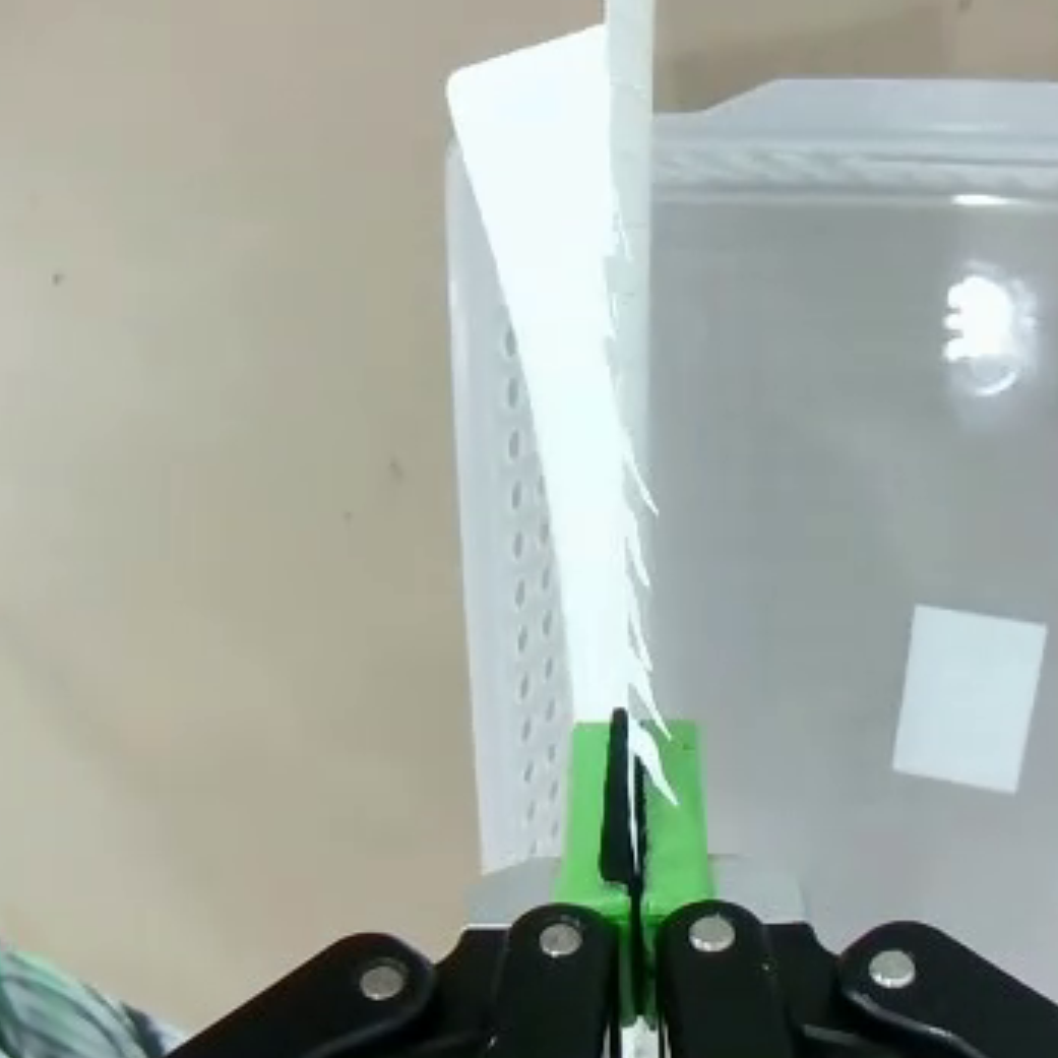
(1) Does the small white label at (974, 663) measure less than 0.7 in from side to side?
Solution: no
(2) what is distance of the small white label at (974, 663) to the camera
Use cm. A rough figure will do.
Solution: I'd say 28 cm.
